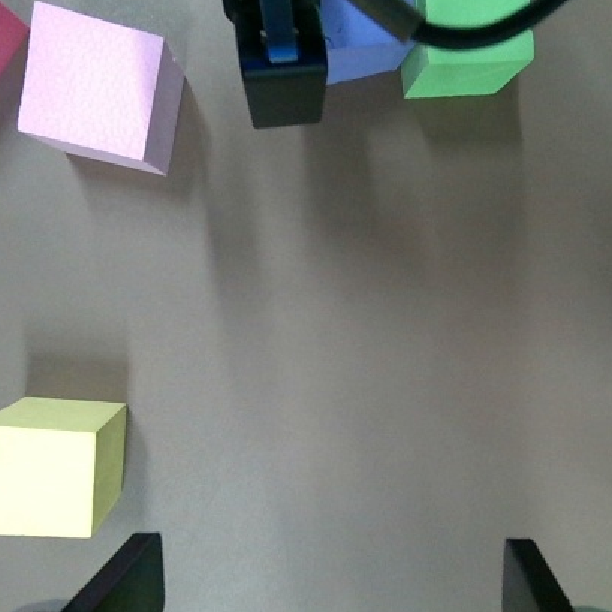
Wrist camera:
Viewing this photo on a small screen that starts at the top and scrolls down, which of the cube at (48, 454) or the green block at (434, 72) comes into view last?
the cube
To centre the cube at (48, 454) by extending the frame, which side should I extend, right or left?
left
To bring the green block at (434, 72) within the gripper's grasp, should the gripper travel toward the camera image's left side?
no
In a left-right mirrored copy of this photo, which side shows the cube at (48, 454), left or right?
right
